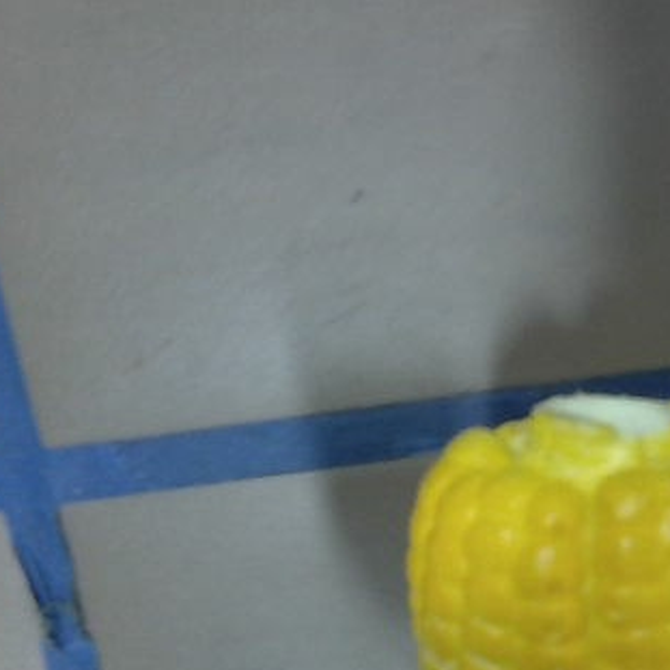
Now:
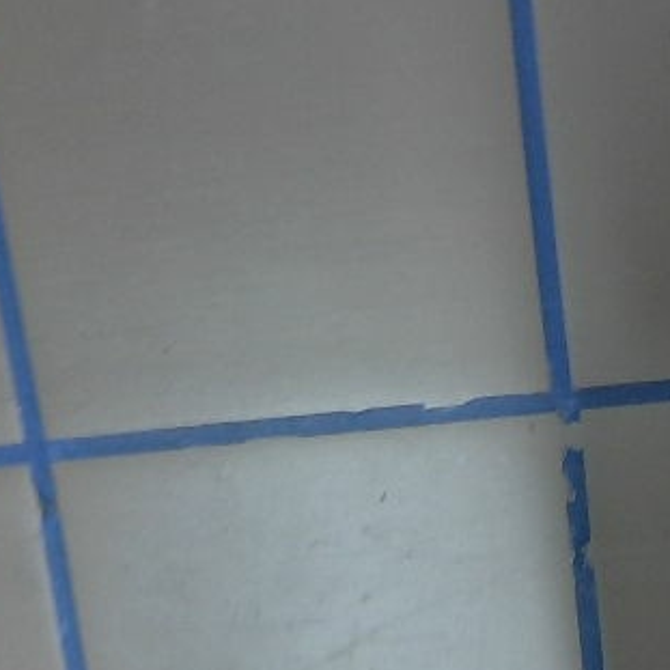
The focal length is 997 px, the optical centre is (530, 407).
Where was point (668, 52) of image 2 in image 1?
out of view
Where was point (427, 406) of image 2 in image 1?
out of view
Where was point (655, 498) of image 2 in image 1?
out of view
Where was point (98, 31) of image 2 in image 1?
out of view
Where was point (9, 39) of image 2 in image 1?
out of view
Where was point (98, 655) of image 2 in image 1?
out of view
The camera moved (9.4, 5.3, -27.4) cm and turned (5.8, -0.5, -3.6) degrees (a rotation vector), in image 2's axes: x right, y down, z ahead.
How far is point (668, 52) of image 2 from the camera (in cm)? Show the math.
Same point in image 1: out of view, so can't triangulate
Depth by eye ≈ 45.2 cm
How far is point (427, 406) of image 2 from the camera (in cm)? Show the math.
Same point in image 1: out of view, so can't triangulate
Depth by eye ≈ 47.7 cm
